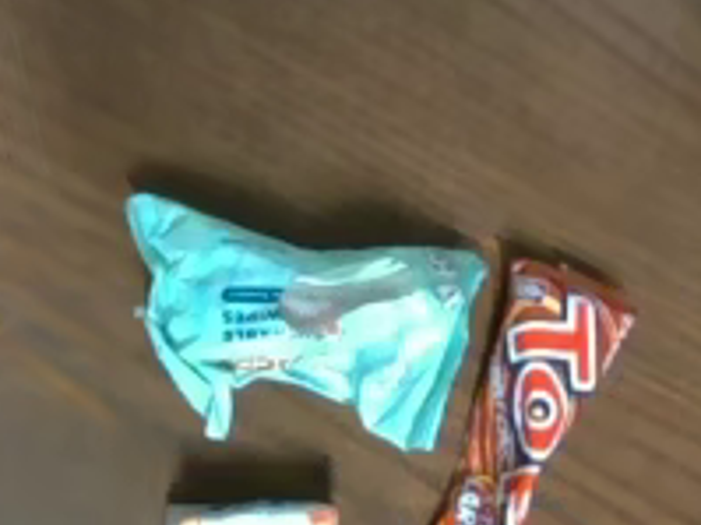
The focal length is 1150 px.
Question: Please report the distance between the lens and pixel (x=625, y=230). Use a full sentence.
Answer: Seen from the camera, pixel (x=625, y=230) lies at a depth of 44.4 cm.

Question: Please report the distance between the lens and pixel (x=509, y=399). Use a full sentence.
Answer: Seen from the camera, pixel (x=509, y=399) lies at a depth of 38.6 cm.

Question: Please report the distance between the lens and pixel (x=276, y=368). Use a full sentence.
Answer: Seen from the camera, pixel (x=276, y=368) lies at a depth of 34.9 cm.

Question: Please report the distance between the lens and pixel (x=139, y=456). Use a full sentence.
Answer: Seen from the camera, pixel (x=139, y=456) lies at a depth of 37.0 cm.

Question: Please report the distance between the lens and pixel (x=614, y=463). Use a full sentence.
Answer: Seen from the camera, pixel (x=614, y=463) lies at a depth of 43.3 cm.

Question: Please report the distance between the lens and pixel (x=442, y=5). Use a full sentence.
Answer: Seen from the camera, pixel (x=442, y=5) lies at a depth of 42.6 cm.

